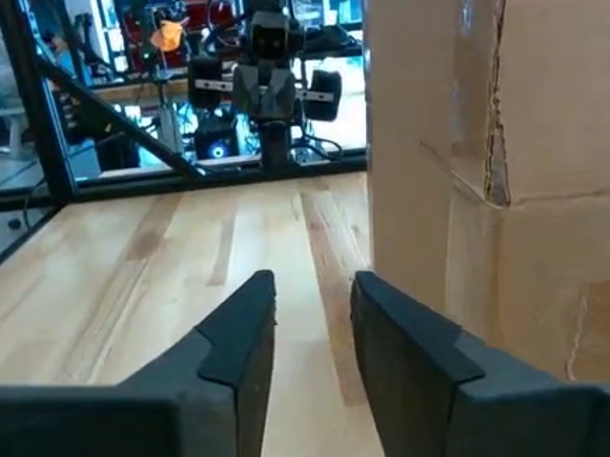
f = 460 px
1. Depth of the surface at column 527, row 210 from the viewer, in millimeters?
177 millimeters
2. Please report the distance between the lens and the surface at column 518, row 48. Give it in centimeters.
15.8 centimeters
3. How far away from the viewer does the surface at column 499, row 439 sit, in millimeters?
50 millimeters
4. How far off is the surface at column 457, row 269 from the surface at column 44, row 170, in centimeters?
66.2 centimeters
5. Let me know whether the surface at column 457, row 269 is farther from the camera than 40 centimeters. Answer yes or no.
no
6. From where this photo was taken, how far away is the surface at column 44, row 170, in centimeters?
66.7 centimeters
